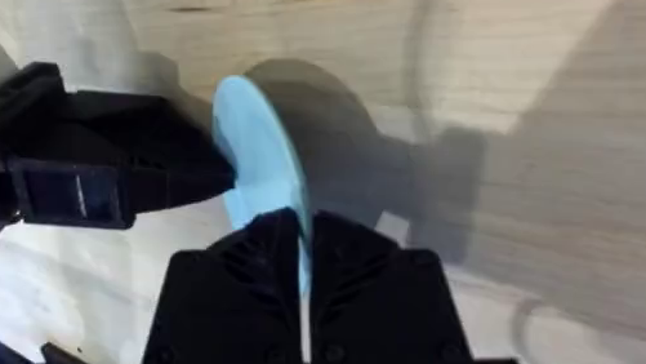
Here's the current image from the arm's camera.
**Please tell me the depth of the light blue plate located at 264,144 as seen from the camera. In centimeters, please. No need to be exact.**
22 cm

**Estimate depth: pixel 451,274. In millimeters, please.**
231 mm

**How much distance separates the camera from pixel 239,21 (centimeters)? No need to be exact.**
23 cm

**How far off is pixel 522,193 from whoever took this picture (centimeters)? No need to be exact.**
20 cm

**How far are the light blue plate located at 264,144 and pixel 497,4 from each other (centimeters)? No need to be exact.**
11 cm

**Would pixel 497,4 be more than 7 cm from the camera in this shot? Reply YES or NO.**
YES

